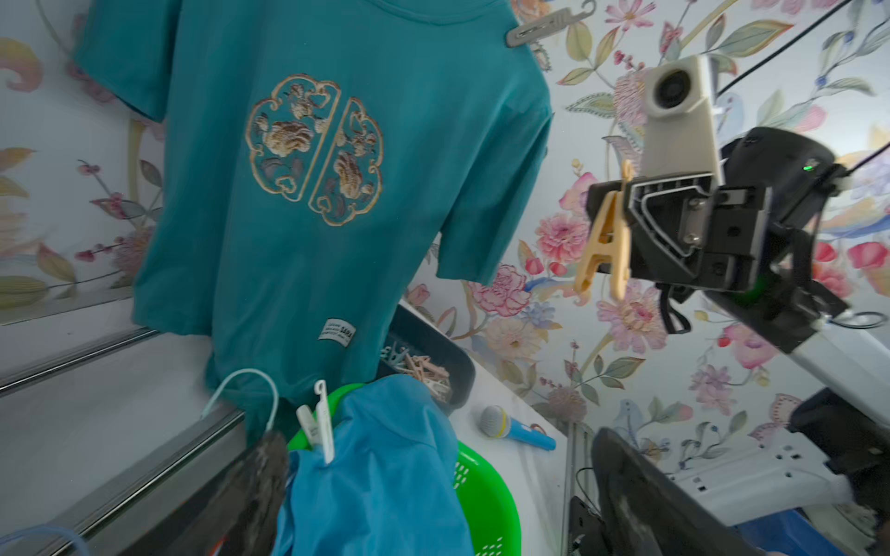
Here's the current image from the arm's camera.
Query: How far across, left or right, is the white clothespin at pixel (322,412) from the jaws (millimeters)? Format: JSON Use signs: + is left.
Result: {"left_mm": 117}
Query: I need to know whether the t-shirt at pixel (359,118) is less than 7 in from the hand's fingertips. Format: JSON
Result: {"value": false}
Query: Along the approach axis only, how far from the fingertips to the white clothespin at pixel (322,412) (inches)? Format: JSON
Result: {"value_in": 6.1}
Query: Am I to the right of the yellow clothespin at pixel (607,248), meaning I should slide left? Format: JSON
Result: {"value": false}
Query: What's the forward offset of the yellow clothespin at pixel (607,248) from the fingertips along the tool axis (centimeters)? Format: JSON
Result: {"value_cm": 11.7}
